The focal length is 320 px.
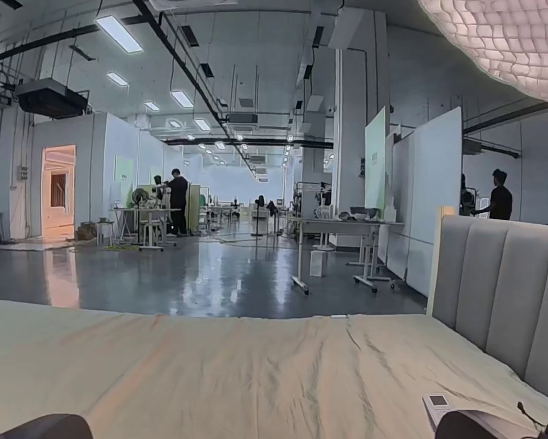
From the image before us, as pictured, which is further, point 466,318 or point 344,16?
point 344,16

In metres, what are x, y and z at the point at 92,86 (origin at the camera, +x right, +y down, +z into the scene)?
(-4.310, -3.364, 6.594)

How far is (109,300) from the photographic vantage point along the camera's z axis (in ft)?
8.728

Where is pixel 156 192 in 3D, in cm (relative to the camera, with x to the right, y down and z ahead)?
(-252.8, -62.9, 660.7)

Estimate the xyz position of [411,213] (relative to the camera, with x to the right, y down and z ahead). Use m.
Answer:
(1.565, -0.097, 3.463)

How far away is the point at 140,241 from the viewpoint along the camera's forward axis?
18.847ft

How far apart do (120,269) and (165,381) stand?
3894 millimetres

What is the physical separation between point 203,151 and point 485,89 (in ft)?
23.960

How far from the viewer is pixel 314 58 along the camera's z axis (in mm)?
6774

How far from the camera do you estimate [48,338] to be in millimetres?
680

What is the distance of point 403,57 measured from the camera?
6.403 metres

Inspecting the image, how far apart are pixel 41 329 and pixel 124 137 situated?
23.731 feet

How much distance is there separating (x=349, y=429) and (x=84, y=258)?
526.1cm

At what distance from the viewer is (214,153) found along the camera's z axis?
7.349 metres

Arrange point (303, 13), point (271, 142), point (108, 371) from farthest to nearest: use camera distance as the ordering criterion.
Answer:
point (271, 142) → point (303, 13) → point (108, 371)

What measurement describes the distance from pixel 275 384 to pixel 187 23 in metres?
7.523

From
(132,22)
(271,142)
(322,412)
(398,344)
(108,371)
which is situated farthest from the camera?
(271,142)

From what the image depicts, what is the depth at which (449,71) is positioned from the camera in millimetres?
6741

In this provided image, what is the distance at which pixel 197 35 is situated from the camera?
6568 mm

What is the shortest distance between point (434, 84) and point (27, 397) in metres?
8.646

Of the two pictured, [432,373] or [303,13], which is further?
[303,13]

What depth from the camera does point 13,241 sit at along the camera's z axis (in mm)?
5575

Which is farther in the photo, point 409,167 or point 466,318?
point 409,167
